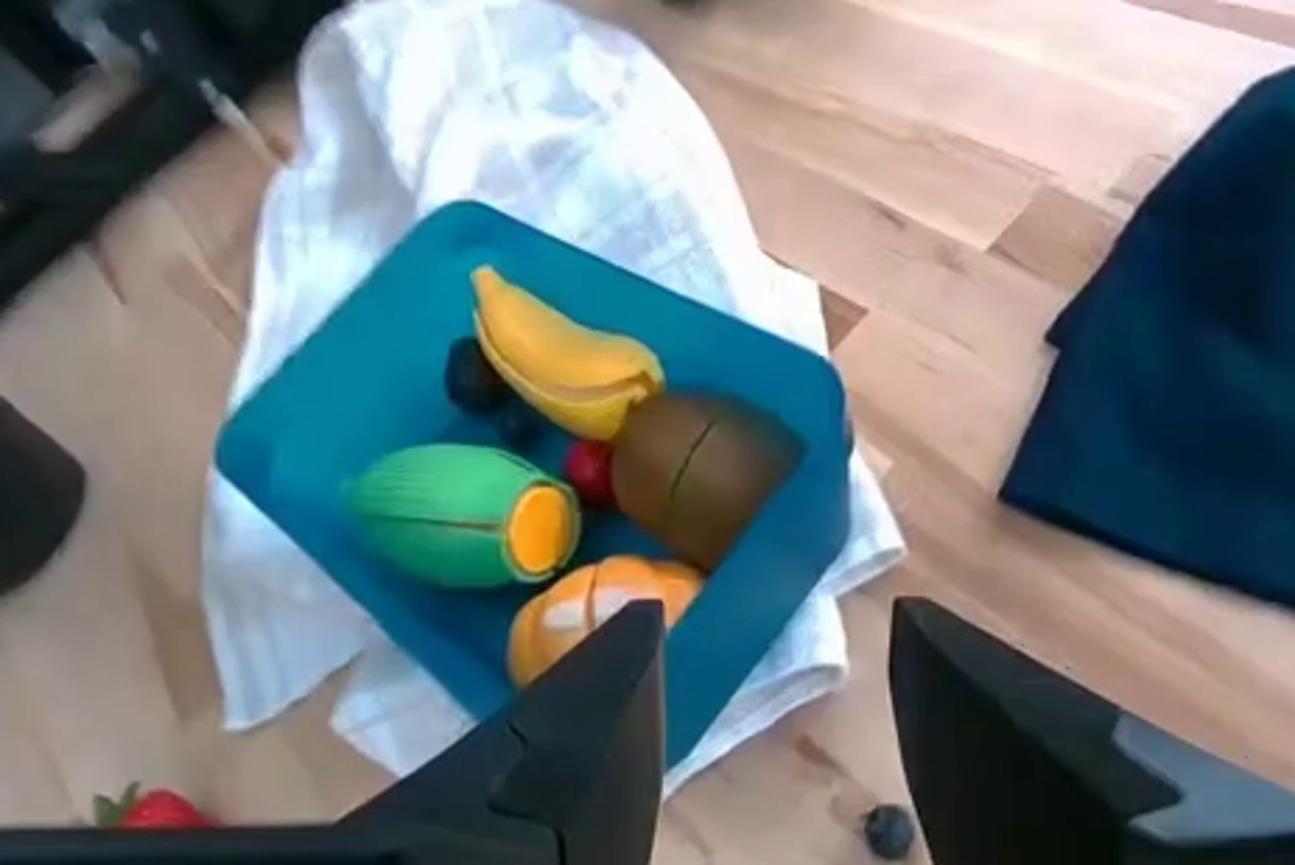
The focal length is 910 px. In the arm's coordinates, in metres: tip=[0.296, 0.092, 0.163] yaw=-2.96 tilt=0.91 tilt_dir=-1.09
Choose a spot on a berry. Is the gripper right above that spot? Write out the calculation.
Berry: at (890, 832)
Spot straight below the gripper: (964, 828)
Gap right in the image ≈ -0.019 m
Gap up in the image ≈ -0.002 m
Image right, in the arm's axes = (cos(yaw), sin(yaw)) = (cos(-2.96), sin(-2.96)) = (-0.984, -0.181)
Image up, in the arm's axes = (-sin(yaw), cos(yaw)) = (0.181, -0.984)
Move = gap right · image right + gap up · image up = -0.019 · (-0.984, -0.181) + (-0.002) · (0.181, -0.984) = (0.018, 0.005) m
New position = tip + move = (0.296, 0.092) + (0.018, 0.005) = (0.314, 0.097) m
Distance to move = √(0.018² + 0.005²) = 0.019 m
Lined up (within 0.02 m)? 0.019 < 0.02, so yes
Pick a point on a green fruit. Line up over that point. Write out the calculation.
Green fruit: at (457, 513)
Spot straight below the gripper: (964, 828)
Gap right in the image ≈ -0.133 m
Gap up in the image ≈ 0.088 m
Image right, in the arm's axes = (cos(yaw), sin(yaw)) = (cos(-2.96), sin(-2.96)) = (-0.984, -0.181)
Image up, in the arm's axes = (-sin(yaw), cos(yaw)) = (0.181, -0.984)
Move = gap right · image right + gap up · image up = -0.133 · (-0.984, -0.181) + 0.088 · (0.181, -0.984) = (0.147, -0.063) m
New position = tip + move = (0.296, 0.092) + (0.147, -0.063) = (0.443, 0.029) m
Distance to move = √(0.147² + (-0.063)²) = 0.160 m
Already lined up (within 0.02 m)? 0.160 ≥ 0.02, so no
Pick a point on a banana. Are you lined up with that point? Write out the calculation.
Banana: at (557, 354)
Spot straight below the gripper: (964, 828)
Gap right in the image ≈ -0.111 m
Gap up in the image ≈ 0.152 m
Image right, in the arm's axes = (cos(yaw), sin(yaw)) = (cos(-2.96), sin(-2.96)) = (-0.984, -0.181)
Image up, in the arm's axes = (-sin(yaw), cos(yaw)) = (0.181, -0.984)
Move = gap right · image right + gap up · image up = -0.111 · (-0.984, -0.181) + 0.152 · (0.181, -0.984) = (0.137, -0.129) m
New position = tip + move = (0.296, 0.092) + (0.137, -0.129) = (0.433, -0.037) m
Distance to move = √(0.137² + (-0.129)²) = 0.188 m
Lined up (within 0.02 m)? 0.188 ≥ 0.02, so no
